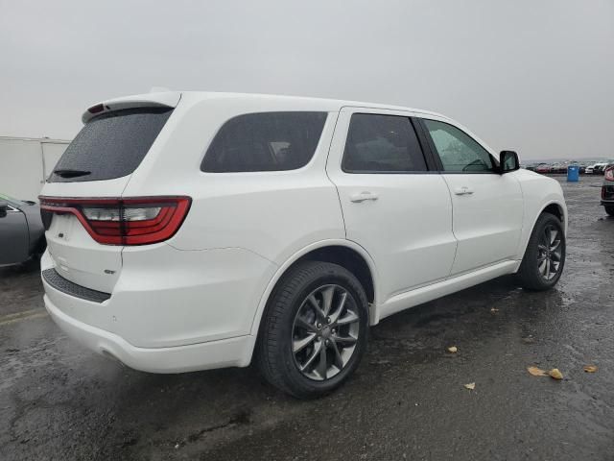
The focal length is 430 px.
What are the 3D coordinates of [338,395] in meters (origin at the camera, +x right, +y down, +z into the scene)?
(0.19, 1.00, 2.59)

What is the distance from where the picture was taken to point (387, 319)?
12.5 feet

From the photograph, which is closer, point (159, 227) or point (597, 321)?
point (159, 227)

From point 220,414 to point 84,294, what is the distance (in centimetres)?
100

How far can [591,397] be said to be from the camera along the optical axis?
2477 mm

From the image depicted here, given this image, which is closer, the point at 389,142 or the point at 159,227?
the point at 159,227

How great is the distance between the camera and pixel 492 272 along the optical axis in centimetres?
377

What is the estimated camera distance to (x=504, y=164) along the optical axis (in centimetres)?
380

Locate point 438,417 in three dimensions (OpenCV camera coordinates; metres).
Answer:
(0.72, 1.02, 2.34)

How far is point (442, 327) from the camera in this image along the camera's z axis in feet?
11.8

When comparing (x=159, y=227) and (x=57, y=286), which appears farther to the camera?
(x=57, y=286)

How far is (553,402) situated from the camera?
95.7 inches

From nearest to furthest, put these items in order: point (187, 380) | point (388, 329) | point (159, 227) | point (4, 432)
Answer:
1. point (159, 227)
2. point (4, 432)
3. point (187, 380)
4. point (388, 329)

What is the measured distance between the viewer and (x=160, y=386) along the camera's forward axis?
2777 mm

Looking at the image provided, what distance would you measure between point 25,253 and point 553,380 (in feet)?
20.7

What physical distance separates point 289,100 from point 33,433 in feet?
7.73

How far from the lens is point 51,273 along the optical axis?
2656mm

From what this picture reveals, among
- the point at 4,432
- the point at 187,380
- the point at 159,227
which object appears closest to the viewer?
the point at 159,227

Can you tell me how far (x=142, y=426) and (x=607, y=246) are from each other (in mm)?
7300

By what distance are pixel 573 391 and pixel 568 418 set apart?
1.04 ft

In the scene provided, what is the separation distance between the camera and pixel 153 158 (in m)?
2.04

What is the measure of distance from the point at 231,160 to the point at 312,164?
52 cm

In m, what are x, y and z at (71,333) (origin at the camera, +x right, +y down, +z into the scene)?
(-1.28, 0.56, 2.32)
